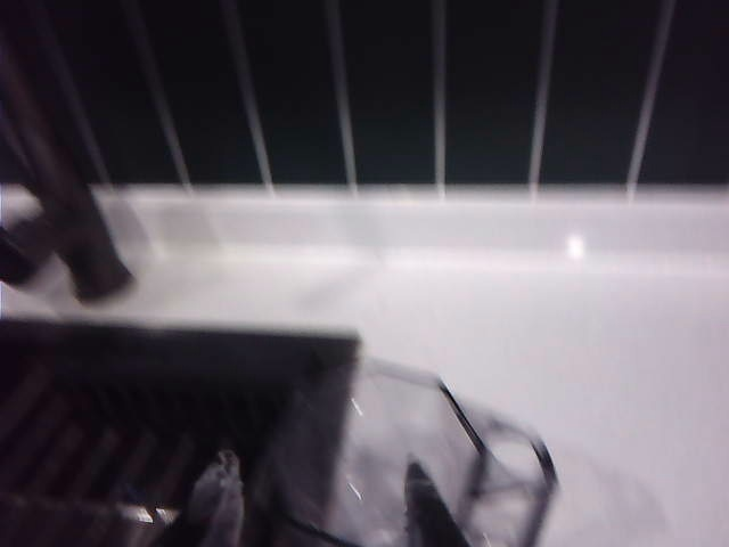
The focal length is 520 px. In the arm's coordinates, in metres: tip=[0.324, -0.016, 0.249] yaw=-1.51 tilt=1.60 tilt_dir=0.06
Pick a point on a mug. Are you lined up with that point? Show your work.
Mug: at (387, 446)
Spot straight below the gripper: below the image
Gap right in the image ≈ 0.005 m
Gap up in the image ≈ 0.153 m
Image right, in the arm's axes = (cos(yaw), sin(yaw)) = (cos(-1.51), sin(-1.51)) = (0.061, -0.998)
Image up, in the arm's axes = (-sin(yaw), cos(yaw)) = (0.998, 0.061)
Move = gap right · image right + gap up · image up = 0.005 · (0.061, -0.998) + 0.153 · (0.998, 0.061) = (0.153, 0.004) m
Target = tip + move = (0.324, -0.016) + (0.153, 0.004) = (0.477, -0.012) m
Length of the move = √(0.153² + 0.004²) = 0.153 m
Lined up (within 0.02 m)? 0.153 ≥ 0.02, so no
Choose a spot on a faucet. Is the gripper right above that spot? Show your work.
Faucet: at (68, 228)
Spot straight below the gripper: below the image
Gap right in the image ≈ -0.235 m
Gap up in the image ≈ 0.293 m
Image right, in the arm's axes = (cos(yaw), sin(yaw)) = (cos(-1.51), sin(-1.51)) = (0.061, -0.998)
Image up, in the arm's axes = (-sin(yaw), cos(yaw)) = (0.998, 0.061)
Move = gap right · image right + gap up · image up = -0.235 · (0.061, -0.998) + 0.293 · (0.998, 0.061) = (0.278, 0.252) m
Target = tip + move = (0.324, -0.016) + (0.278, 0.252) = (0.602, 0.236) m
Length of the move = √(0.278² + 0.252²) = 0.375 m
Lined up (within 0.02 m)? 0.375 ≥ 0.02, so no
